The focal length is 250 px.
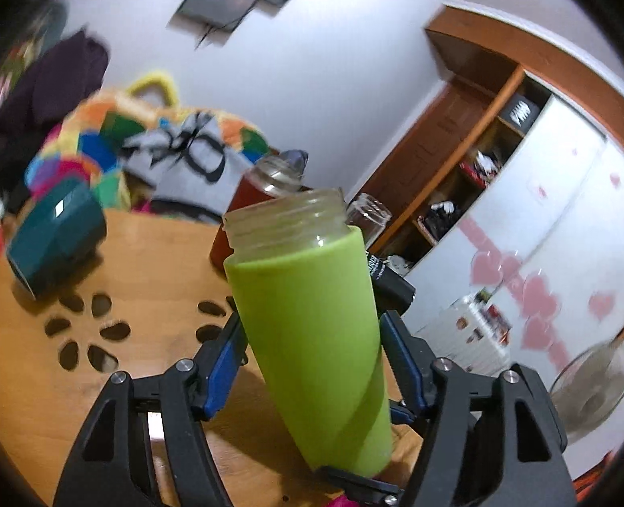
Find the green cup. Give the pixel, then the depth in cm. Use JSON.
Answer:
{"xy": [303, 283], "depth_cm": 8.1}

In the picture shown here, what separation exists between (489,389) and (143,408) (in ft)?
0.393

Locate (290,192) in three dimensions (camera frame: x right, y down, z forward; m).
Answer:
(-0.020, -0.056, 0.222)

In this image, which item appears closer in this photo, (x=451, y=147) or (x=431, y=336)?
(x=431, y=336)

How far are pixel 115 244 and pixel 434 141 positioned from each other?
8.210 ft

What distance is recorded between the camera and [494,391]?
56 millimetres

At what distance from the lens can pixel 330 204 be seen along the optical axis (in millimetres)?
86

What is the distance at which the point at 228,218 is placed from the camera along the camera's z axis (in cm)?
9.0

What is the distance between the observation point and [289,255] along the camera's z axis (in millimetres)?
81

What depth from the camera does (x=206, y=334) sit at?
0.620ft

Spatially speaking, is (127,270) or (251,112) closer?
(127,270)

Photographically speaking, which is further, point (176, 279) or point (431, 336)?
point (431, 336)

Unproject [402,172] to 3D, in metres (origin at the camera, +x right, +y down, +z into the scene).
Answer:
(0.894, -0.806, 2.244)

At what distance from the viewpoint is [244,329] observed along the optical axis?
0.351 ft

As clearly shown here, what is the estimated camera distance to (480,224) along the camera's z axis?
1172mm

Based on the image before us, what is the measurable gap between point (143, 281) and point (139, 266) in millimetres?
19

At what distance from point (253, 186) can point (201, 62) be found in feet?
5.122

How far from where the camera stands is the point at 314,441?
102 mm
